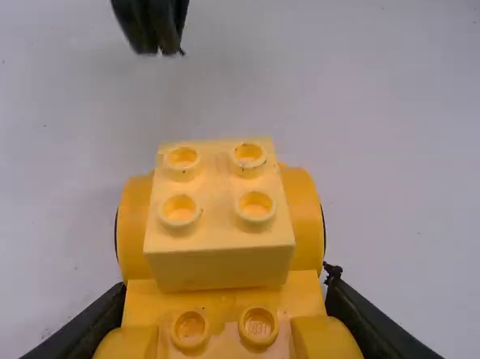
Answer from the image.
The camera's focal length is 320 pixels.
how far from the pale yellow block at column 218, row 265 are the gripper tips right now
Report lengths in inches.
around 1.2 inches
